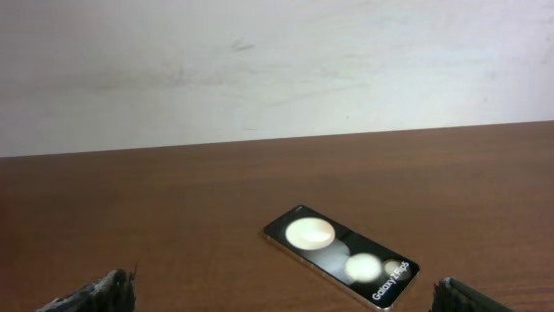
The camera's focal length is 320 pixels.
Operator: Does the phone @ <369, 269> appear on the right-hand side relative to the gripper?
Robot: yes
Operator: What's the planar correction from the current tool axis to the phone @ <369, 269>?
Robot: right by 80 millimeters / down by 148 millimeters
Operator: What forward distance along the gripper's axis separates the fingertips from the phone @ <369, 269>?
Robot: 176 millimeters
